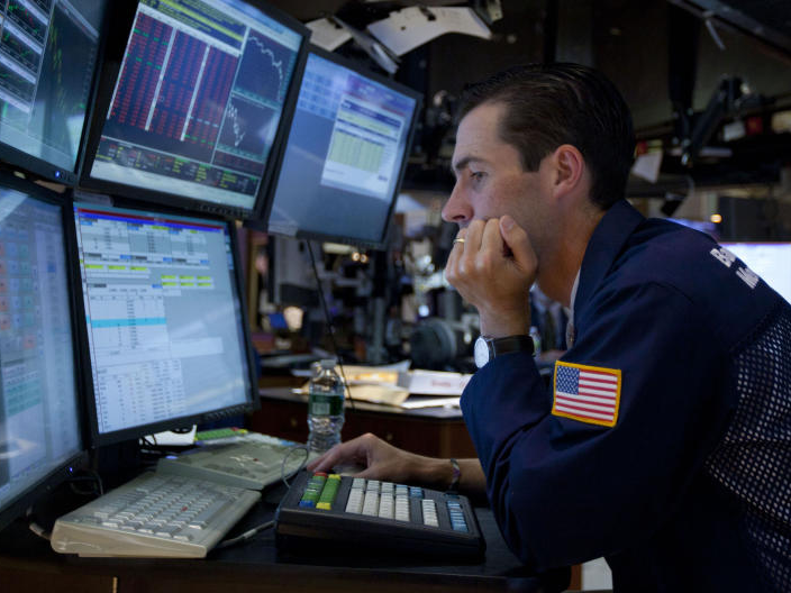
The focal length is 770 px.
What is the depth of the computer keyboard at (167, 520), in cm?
88.3
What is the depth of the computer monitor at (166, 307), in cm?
120.9
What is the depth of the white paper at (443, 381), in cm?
229.1
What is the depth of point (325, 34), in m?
2.371
